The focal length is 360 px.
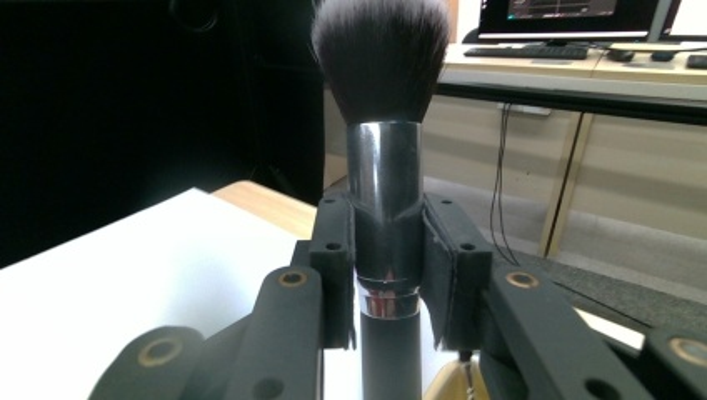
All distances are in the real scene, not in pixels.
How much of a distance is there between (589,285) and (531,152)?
55.7 cm

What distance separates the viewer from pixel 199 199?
2.009ft

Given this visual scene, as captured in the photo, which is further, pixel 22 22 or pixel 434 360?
pixel 22 22

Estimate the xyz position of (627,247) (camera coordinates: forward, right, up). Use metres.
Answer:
(1.392, 1.066, -0.188)

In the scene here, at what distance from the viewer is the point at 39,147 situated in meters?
1.004

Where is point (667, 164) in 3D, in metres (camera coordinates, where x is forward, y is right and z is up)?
(1.116, 0.978, 0.109)

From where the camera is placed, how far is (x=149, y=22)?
1189 millimetres

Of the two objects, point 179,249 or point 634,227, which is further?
point 634,227

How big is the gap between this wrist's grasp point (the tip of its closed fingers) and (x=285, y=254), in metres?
0.373

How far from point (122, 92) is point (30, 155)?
314mm

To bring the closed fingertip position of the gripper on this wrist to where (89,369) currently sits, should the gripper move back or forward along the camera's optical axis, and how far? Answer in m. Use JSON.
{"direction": "forward", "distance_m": 0.215}

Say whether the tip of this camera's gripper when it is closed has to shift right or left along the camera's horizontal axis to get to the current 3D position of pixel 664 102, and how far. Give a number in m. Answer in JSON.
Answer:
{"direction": "right", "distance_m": 0.655}

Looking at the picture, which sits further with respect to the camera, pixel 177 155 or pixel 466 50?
pixel 466 50

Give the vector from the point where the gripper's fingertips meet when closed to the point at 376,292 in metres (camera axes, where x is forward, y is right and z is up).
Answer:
(-0.024, -0.003, -0.016)

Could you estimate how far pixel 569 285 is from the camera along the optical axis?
1366 mm

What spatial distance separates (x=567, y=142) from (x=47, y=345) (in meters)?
1.405

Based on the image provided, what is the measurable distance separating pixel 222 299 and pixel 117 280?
0.478 ft

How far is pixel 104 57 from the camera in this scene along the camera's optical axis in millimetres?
1096

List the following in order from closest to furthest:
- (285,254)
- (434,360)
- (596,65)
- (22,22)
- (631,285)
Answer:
(434,360) < (285,254) < (22,22) < (596,65) < (631,285)

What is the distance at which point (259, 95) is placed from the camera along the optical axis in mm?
1507

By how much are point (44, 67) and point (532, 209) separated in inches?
65.85

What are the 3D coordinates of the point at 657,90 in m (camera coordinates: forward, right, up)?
(0.849, 0.721, 0.256)

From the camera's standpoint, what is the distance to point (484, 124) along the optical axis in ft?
4.466

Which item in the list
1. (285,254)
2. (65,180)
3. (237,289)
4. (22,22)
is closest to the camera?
(237,289)

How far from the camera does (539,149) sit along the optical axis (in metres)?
1.297

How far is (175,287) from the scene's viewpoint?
41.9 cm

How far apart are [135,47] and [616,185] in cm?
165.7
